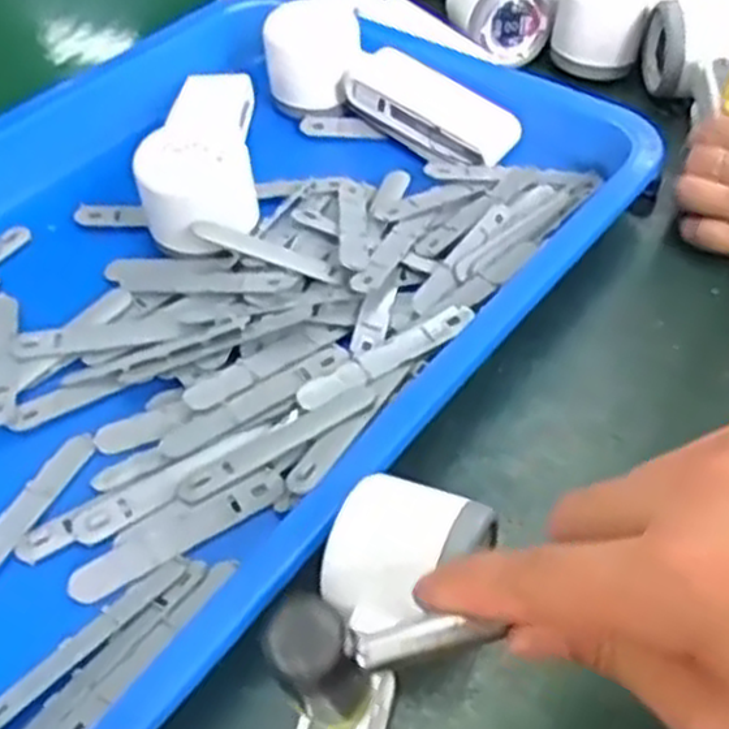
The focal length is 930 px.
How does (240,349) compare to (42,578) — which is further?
(240,349)

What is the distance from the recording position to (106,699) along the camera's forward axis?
0.339 meters

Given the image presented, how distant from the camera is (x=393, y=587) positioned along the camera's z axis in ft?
1.065

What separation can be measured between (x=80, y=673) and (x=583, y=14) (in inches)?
19.50

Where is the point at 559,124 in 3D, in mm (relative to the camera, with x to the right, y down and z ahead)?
(115, -142, 556)

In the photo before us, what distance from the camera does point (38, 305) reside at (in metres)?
0.505

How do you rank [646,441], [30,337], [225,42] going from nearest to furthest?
[646,441] → [30,337] → [225,42]

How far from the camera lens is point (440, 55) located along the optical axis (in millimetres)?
592

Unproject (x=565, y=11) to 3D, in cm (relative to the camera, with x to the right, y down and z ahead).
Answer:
(13.1, -22.8, 61.4)

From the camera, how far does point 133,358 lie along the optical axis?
458mm

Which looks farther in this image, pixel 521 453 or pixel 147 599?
pixel 521 453

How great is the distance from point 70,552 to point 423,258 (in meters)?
0.229

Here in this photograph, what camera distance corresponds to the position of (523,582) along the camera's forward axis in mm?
241

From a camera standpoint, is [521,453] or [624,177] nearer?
[521,453]

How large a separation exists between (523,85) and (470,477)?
0.891 feet

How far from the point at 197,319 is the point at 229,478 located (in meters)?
0.093

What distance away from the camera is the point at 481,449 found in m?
0.422

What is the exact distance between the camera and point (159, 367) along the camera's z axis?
1.481ft

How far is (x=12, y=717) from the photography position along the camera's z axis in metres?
0.347

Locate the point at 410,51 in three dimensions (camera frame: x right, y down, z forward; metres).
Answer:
(0.030, -0.195, 0.599)

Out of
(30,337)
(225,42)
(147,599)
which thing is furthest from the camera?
(225,42)

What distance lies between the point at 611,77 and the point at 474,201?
17.3cm

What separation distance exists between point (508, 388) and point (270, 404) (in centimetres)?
11.4
